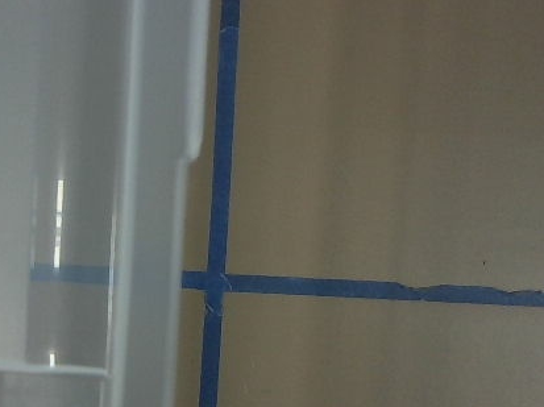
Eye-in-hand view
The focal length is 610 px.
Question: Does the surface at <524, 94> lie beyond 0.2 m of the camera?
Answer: Yes

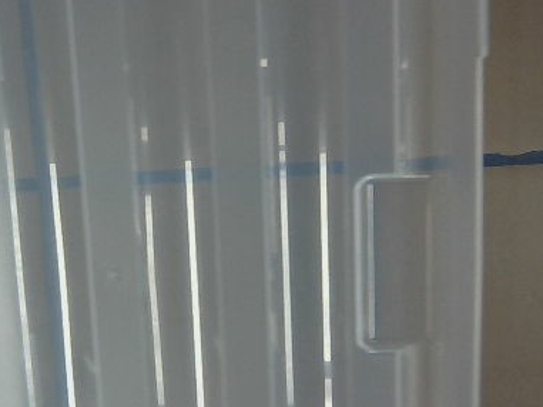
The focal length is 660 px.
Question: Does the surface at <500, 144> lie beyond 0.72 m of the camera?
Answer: No

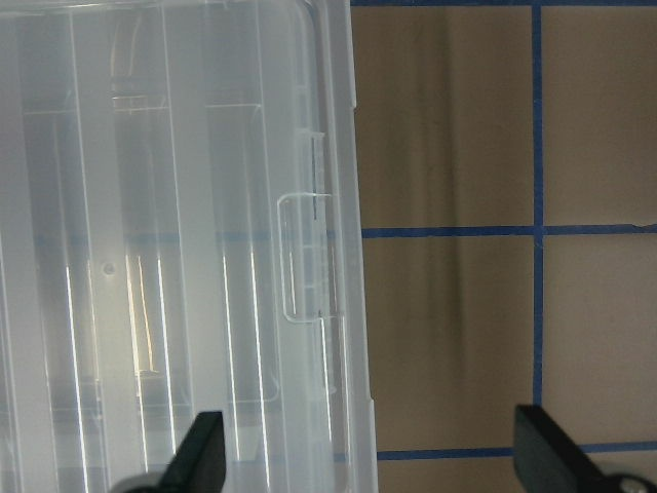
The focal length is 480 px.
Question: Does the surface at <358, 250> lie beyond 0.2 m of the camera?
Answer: Yes

